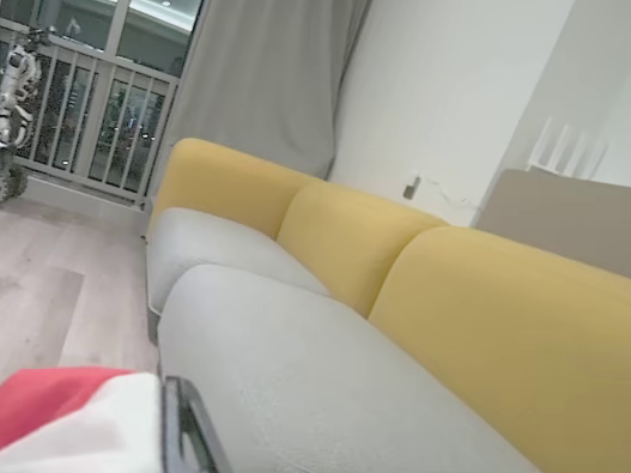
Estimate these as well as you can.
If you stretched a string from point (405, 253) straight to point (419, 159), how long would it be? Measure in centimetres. Approximately 91 centimetres.
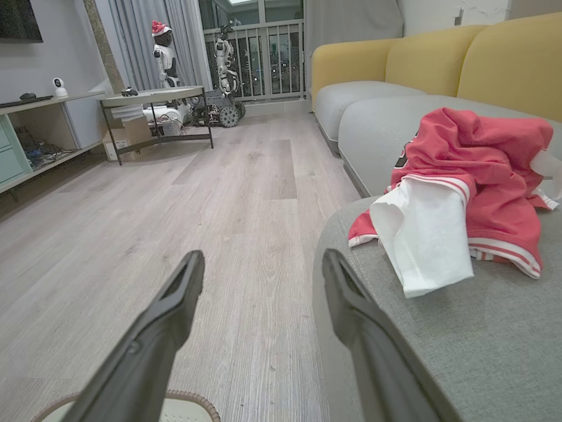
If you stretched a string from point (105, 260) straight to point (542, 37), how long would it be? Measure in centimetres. Approximately 174 centimetres.
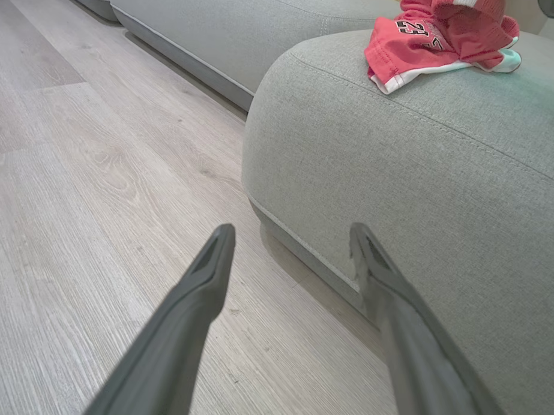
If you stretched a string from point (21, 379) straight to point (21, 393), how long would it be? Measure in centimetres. Approximately 2 centimetres.
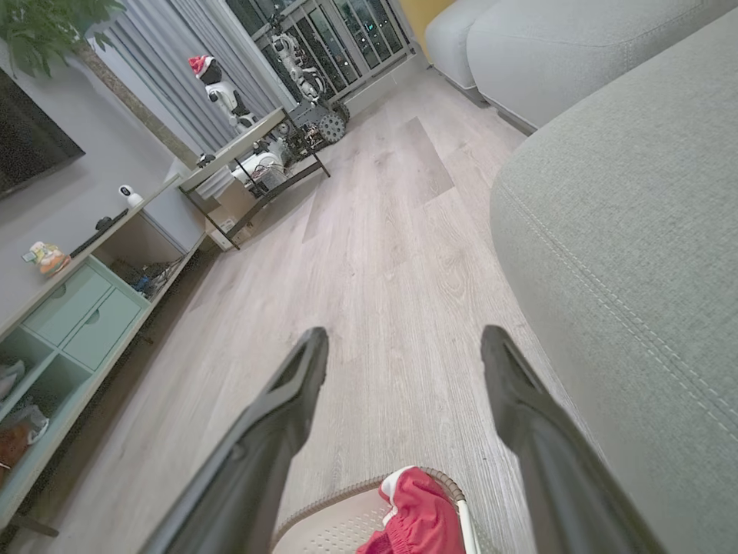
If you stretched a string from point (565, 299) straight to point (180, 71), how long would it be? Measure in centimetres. Approximately 386 centimetres.
